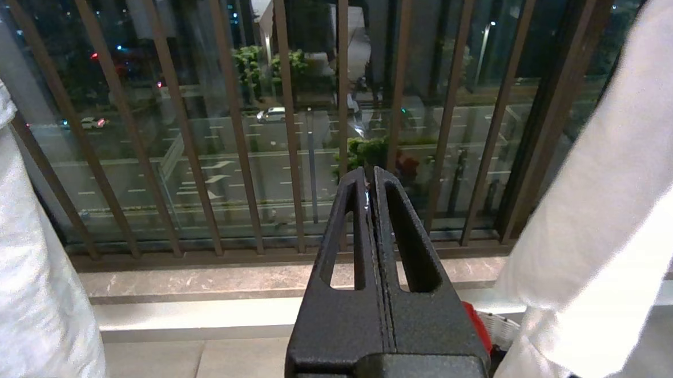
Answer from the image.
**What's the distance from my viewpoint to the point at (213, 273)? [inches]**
Somewhere near 44.6 inches.

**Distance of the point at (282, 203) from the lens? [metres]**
1.079 metres.

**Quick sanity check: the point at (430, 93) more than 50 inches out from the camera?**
no

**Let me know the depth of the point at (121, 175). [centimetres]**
Somewhere near 100.8 centimetres.

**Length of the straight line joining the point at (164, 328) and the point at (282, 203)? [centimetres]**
I'd say 57.6 centimetres.

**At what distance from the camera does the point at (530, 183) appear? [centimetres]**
102.9 centimetres or so.

